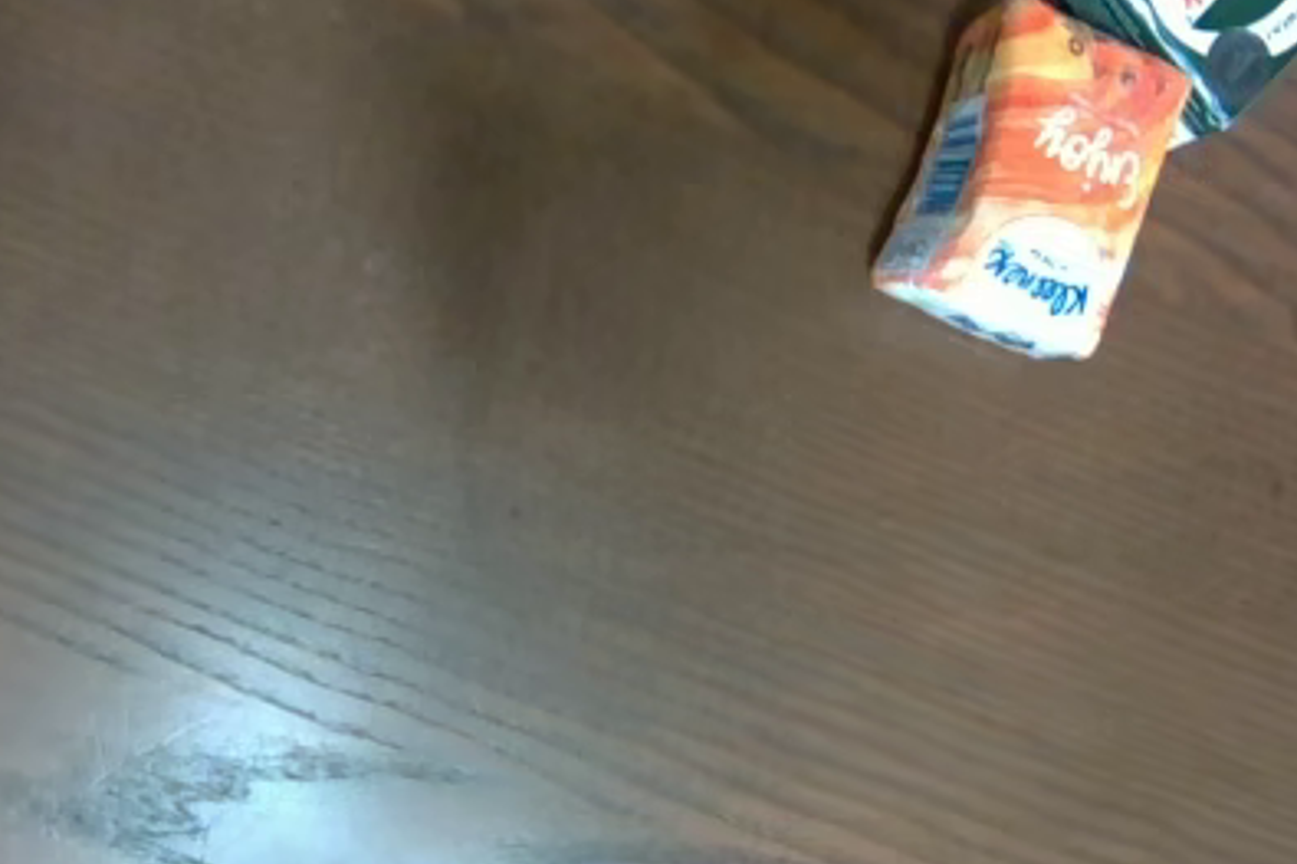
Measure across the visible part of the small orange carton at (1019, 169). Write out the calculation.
True span ≈ 5.2 cm
Opposite edges: (935, 137), (1140, 215)
Span in the image = √((1140 - 935)² + (215 - 137)²) = 219 px
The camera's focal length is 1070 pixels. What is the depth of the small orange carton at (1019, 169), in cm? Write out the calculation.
Depth = focal length · true span / span in the image = 1070 · 5.2 / 219 = 25.4 cm
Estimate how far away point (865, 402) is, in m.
0.29
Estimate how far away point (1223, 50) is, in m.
0.26
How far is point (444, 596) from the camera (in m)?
0.28
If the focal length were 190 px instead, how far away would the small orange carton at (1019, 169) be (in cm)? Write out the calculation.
Depth = focal length · true span / span in the image = 190 · 5.2 / 219 = 4.5 cm
